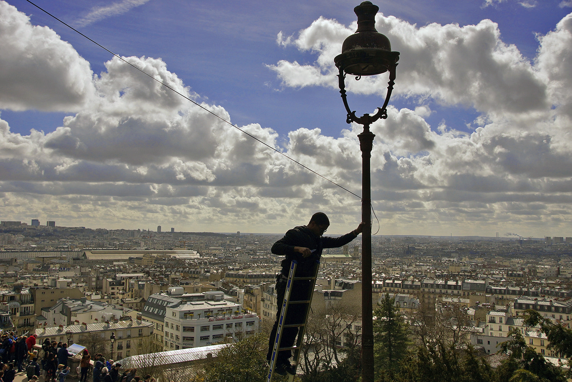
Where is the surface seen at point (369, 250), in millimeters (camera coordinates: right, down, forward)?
(842, 597, 4793)

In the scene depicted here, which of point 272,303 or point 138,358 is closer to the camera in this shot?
point 138,358

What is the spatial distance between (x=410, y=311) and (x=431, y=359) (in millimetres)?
50682

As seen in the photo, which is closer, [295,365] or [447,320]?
[295,365]

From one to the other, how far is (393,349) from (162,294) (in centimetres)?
3769

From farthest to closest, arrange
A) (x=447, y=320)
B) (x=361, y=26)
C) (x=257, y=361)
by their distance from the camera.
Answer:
(x=447, y=320) → (x=257, y=361) → (x=361, y=26)

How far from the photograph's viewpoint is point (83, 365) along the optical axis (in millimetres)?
12648

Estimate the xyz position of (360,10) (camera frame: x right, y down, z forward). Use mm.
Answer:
(792, -1915, 5062)

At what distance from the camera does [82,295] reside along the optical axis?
220 ft

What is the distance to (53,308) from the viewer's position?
5459 cm

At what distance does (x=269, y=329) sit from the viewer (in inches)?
1323

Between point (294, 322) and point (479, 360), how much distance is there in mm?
9012

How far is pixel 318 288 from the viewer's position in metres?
65.6

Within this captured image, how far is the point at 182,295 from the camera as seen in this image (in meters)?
58.1

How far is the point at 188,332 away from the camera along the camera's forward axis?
4428 cm

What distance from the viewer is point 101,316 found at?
48062 mm

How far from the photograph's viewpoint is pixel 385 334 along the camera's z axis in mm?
28016

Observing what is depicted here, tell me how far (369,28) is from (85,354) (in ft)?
38.2

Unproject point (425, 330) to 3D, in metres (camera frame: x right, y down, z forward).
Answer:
(10.90, 10.87, 37.16)

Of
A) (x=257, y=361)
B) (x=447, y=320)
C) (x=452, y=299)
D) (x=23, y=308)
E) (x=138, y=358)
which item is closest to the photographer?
(x=257, y=361)

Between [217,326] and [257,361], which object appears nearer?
[257,361]

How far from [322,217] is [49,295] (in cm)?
6505

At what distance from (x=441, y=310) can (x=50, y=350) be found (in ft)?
162
